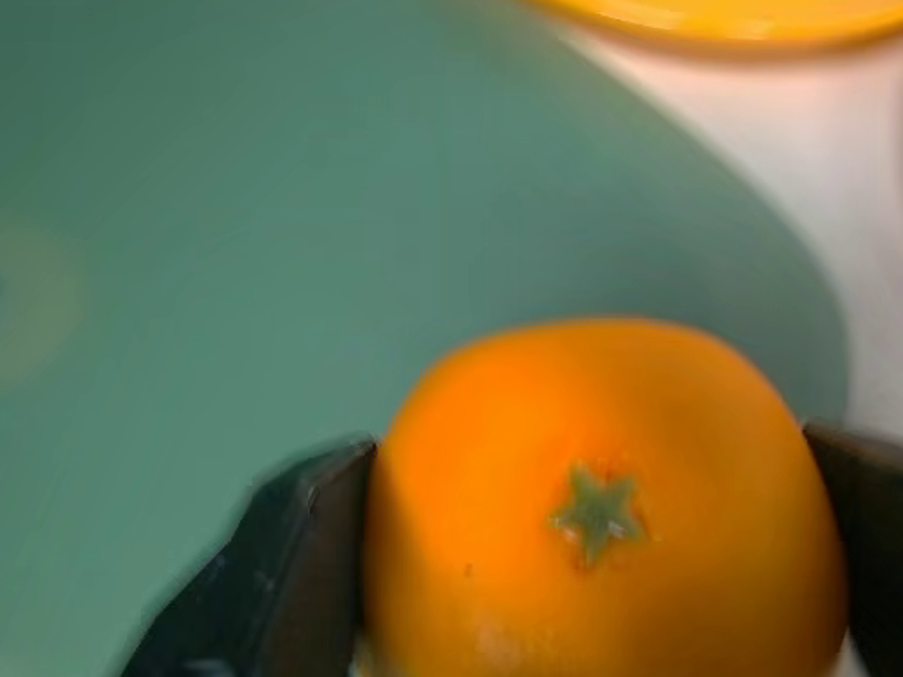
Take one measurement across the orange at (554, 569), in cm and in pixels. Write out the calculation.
Actual size ≈ 5.8 cm
Edge pixels: (364, 569), (842, 569)
Size in the image = 842 - 364 = 478 px
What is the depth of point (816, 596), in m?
0.079
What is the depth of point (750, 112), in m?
0.183
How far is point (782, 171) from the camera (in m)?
0.177
